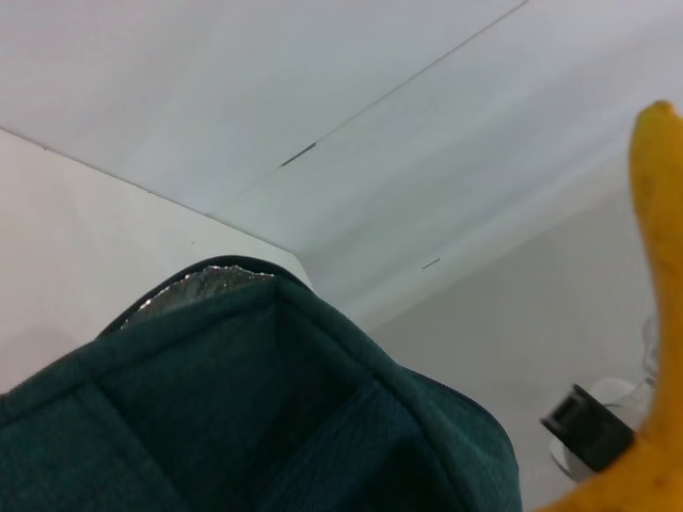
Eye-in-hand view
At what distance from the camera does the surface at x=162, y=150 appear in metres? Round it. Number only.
0.56
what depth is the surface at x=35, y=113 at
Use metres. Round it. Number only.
0.46
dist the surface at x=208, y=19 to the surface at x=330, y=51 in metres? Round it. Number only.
0.13
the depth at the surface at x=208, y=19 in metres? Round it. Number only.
0.45
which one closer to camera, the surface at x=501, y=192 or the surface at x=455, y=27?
surface at x=455, y=27
